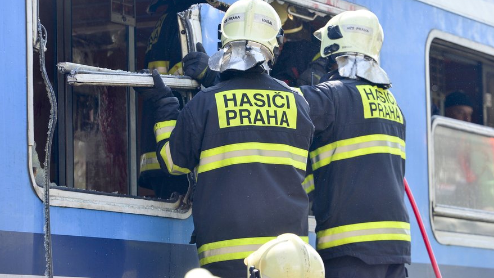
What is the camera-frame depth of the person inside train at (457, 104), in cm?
1121.9
